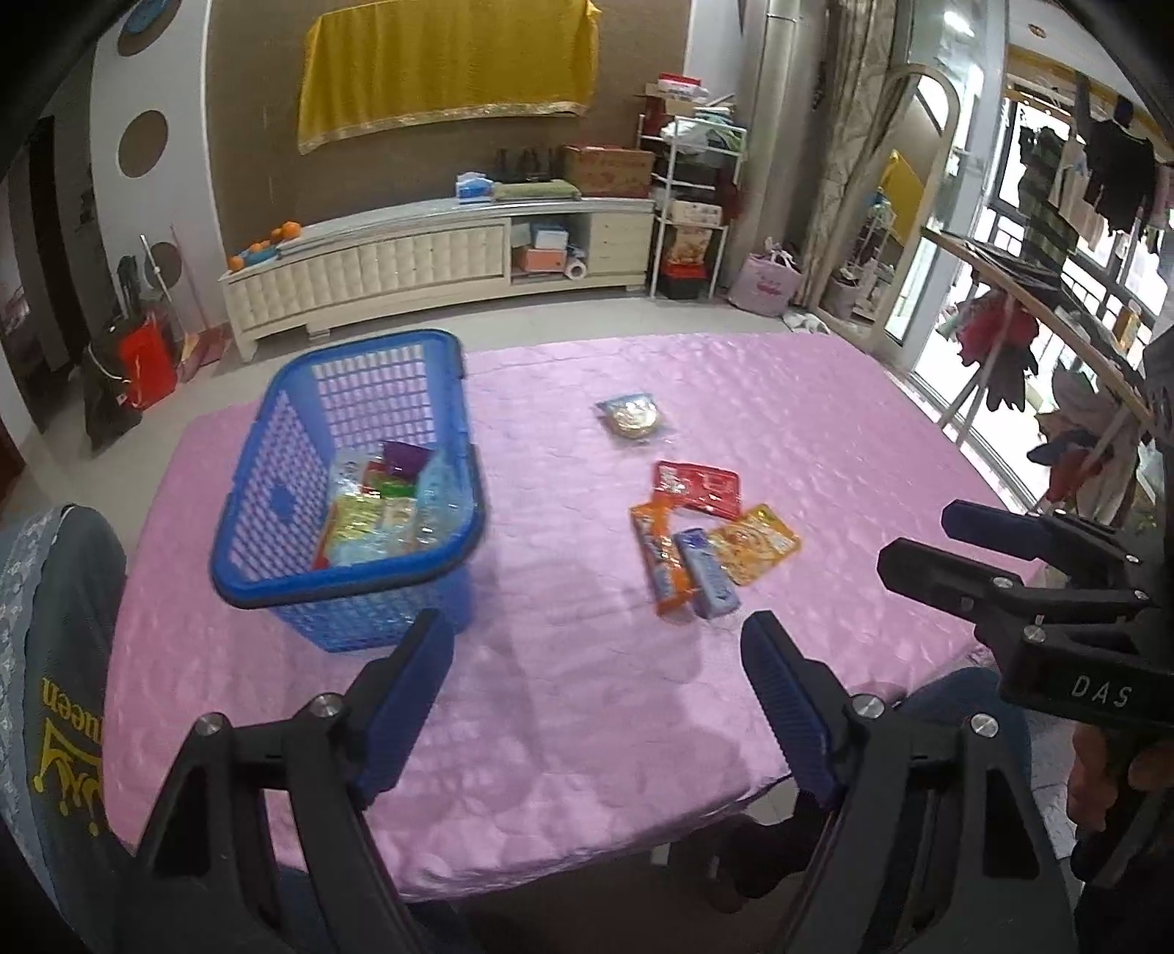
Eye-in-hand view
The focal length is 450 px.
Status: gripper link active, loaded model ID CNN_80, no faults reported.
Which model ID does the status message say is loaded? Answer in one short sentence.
The loaded model ID is CNN_80.
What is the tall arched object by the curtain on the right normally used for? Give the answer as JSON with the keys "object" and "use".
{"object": "mirror", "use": "looking at your reflection"}
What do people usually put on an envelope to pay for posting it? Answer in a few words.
A postage stamp
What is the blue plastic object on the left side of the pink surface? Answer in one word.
Basket
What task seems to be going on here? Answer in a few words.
Sorting packaged snacks with a basket
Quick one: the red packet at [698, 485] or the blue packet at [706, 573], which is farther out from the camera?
red packet
